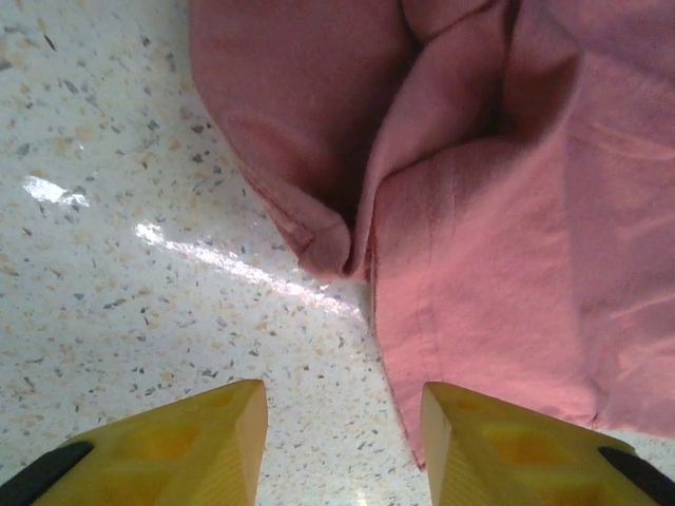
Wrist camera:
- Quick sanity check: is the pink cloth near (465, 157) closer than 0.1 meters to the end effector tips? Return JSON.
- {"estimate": true}
